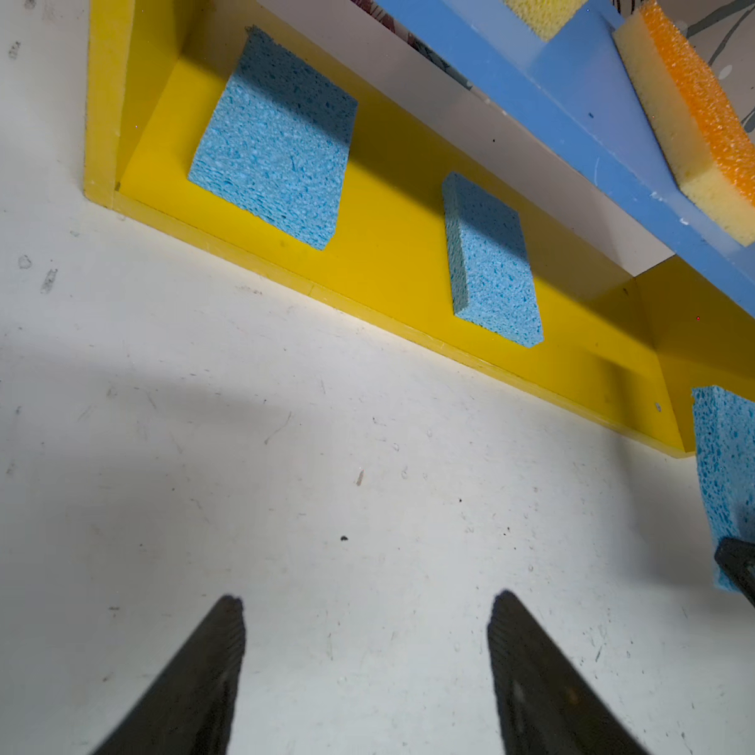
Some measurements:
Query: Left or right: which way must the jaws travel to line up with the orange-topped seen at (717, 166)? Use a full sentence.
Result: With the gripper as reference, the orange-topped seen at (717, 166) sits to the right.
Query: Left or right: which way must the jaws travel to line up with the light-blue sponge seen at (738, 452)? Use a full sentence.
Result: With the gripper as reference, the light-blue sponge seen at (738, 452) sits to the right.
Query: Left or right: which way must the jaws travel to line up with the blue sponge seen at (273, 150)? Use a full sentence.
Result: With the gripper as reference, the blue sponge seen at (273, 150) sits to the left.
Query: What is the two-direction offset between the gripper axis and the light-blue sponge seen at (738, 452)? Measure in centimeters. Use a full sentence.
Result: Aligning the claw with the light-blue sponge seen at (738, 452) in the gripper frame takes 23.7 centimeters to the right and 7.7 centimeters down.
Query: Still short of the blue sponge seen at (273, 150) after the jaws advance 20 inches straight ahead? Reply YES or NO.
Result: NO
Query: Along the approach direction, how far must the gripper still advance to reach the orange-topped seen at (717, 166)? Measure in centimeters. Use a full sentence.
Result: The forward distance from the fingertips along the gripper's axis to the orange-topped seen at (717, 166) is 13.3 centimeters.
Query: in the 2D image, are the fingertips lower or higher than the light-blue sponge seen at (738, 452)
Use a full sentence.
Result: The fingertips are lower in the 2D image.
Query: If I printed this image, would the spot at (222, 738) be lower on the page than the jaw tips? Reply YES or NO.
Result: YES.
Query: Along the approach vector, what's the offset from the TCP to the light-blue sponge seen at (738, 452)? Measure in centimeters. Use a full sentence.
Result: Ignoring sideways offset, the light-blue sponge seen at (738, 452) is ahead of the fingertips along the gripper's pointing direction by 15.5 centimeters.
